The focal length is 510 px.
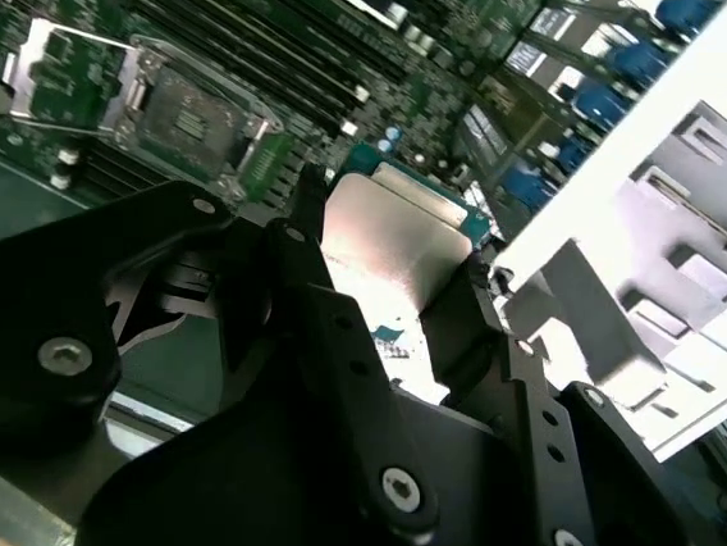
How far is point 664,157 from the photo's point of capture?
34.6 cm

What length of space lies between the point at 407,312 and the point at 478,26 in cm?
21.6

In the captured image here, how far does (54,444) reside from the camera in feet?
0.196

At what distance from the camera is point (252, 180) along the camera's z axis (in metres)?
0.345

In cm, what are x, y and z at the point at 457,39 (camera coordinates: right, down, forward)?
(5.5, -13.7, 29.9)

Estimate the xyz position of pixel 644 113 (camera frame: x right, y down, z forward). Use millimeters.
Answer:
(95, -54, 174)

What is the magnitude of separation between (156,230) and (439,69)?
0.260 m

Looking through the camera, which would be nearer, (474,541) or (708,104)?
(474,541)

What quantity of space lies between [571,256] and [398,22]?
20.6 cm

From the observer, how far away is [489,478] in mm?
80

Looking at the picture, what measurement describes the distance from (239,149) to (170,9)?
0.292ft

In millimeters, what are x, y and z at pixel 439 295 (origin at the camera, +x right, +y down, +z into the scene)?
(22, 7, 151)

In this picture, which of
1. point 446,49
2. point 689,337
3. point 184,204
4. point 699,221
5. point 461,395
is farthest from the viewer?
point 689,337

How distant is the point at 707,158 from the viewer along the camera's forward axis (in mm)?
333

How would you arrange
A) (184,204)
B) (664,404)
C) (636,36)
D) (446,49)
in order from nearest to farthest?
(184,204) → (636,36) → (446,49) → (664,404)

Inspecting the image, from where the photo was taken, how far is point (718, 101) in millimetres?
331

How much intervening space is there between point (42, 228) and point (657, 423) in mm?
548

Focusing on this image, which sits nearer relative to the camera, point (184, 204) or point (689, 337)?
point (184, 204)

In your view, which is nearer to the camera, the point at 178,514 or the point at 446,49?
the point at 178,514

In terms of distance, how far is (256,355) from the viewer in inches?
3.63

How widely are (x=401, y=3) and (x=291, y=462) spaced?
0.936 feet

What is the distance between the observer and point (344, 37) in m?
0.299

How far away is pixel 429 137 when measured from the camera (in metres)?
0.330
